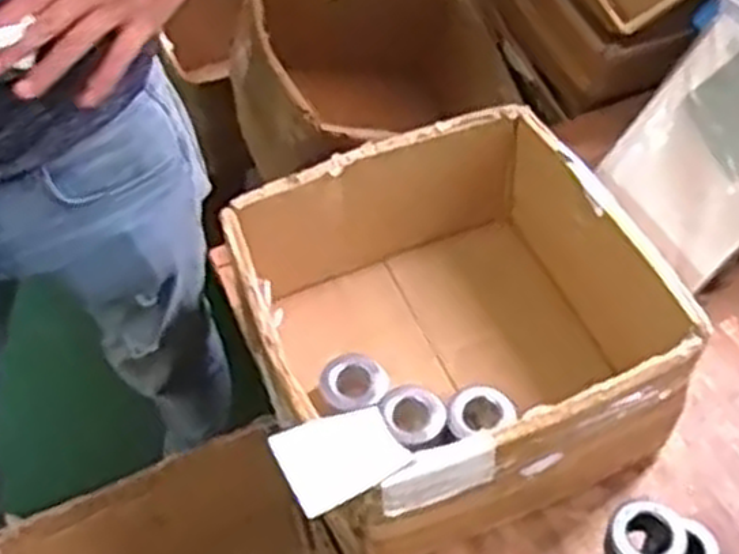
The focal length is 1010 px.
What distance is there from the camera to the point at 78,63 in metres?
0.759

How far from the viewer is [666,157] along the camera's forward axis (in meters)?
1.046

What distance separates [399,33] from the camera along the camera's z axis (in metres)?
1.438

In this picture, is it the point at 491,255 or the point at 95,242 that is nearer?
the point at 95,242

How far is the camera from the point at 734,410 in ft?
3.079

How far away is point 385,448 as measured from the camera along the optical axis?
75.2 centimetres

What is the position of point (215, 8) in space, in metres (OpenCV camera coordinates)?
(-0.267, -0.465, 1.737)

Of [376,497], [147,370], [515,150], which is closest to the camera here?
[376,497]

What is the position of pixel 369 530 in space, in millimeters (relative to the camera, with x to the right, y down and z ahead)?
(0, 197, 799)

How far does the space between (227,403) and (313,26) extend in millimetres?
542

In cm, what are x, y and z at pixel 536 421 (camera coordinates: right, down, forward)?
(12.7, 10.9, 77.4)

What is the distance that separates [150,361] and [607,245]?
1.866 feet

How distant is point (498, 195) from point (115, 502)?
0.489 m

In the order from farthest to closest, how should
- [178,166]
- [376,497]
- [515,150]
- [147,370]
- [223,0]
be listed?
[223,0], [147,370], [515,150], [178,166], [376,497]

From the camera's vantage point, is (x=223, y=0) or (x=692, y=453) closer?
(x=692, y=453)

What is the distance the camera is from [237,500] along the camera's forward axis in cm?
101.9

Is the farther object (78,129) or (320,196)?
(320,196)

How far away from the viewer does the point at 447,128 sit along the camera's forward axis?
96.8 cm

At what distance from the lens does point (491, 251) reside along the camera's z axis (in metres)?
1.041

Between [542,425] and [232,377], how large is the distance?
645mm

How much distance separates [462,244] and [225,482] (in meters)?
0.341

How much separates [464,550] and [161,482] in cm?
29.6

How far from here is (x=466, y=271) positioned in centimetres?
104.6
